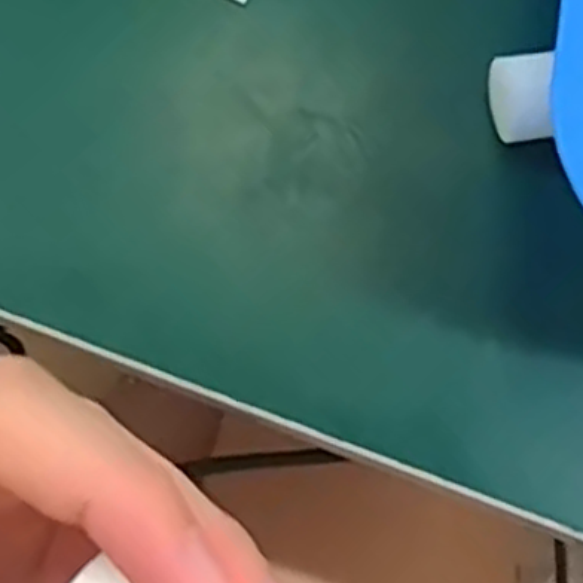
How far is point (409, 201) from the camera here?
25.4 cm

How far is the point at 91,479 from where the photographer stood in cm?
13.4

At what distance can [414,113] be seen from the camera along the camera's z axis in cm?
25.5

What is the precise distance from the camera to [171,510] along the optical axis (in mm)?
135

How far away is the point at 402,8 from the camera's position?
26.0 centimetres
